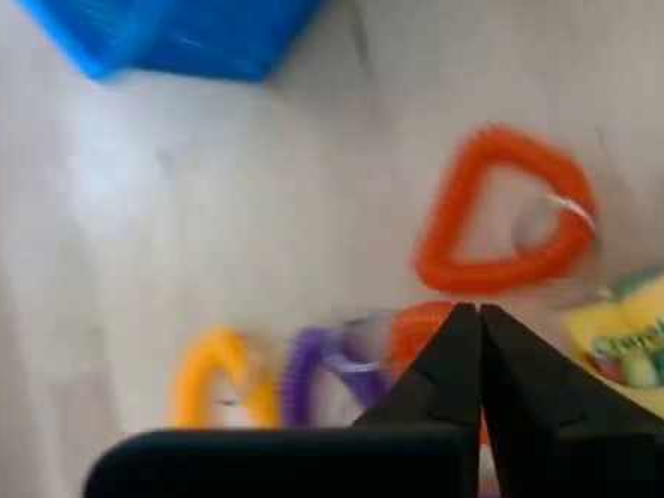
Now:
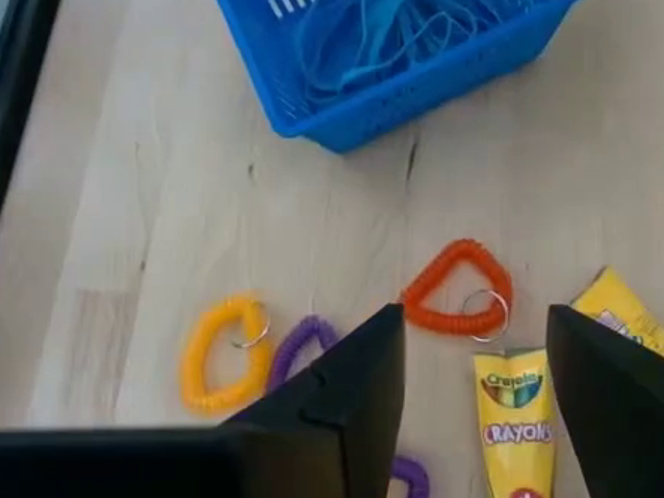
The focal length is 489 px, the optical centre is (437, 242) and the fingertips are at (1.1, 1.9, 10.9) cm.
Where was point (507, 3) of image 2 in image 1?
out of view
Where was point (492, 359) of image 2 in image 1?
[593, 310]
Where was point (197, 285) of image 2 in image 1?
[162, 336]
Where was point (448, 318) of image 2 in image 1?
[497, 265]
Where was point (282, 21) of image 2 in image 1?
out of view
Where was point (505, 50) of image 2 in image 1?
out of view
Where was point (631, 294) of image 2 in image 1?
out of view
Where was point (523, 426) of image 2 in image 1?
out of view
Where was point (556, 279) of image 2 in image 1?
[659, 141]
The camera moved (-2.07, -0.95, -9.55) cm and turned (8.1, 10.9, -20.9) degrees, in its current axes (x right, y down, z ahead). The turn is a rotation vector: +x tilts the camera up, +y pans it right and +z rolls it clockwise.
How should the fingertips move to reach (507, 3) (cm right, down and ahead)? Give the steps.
In image 1: out of view, so can't triangulate
Depth by eye ≈ 26.2 cm
Right of the camera = (x − centre x) × depth ÷ focal length = (507 − 437) × 26.2 ÷ 489 = 3.8 cm
Down from the camera = (y − centre y) × depth ÷ focal length = (3 − 242) × 26.2 ÷ 489 = -12.8 cm
From the fingertips = (right, down, depth) − fingertips = (3.8, -12.8, 26.2) − (1.1, 1.9, 10.9) = (2.7, -14.7, 15.3) cm
If I closed now, would that point be between the fingertips? no
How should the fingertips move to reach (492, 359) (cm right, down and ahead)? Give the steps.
In image 1: (593, 310)
Lens distortion: small
Without the rotation = (593, 310) rotated by (-8.1, -10.9, 20.9) degrees = (454, 412)
Shift in y = 412 − 359 = 53 px
Pixels from centre = 412 − 242 = 170 px
Depth = (focal length × move down − pixels from centre × move ahead) ÷ shift = (489 × (-0.95) − 170 × (-9.55)) ÷ 53 = (-464.55 − (-1623.5)) ÷ 53 = 1158.95 ÷ 53 = 21.9 cm
Right of the camera = (x − centre x) × depth ÷ focal length = (492 − 437) × 21.9 ÷ 489 = 2.5 cm
Down from the camera = (y − centre y) × depth ÷ focal length = (359 − 242) × 21.9 ÷ 489 = 5.2 cm
From the fingertips = (right, down, depth) − fingertips = (2.5, 5.2, 21.9) − (1.1, 1.9, 10.9) = (1.4, 3.3, 11.0) cm
If I closed now, would that point be between the fingertips? no
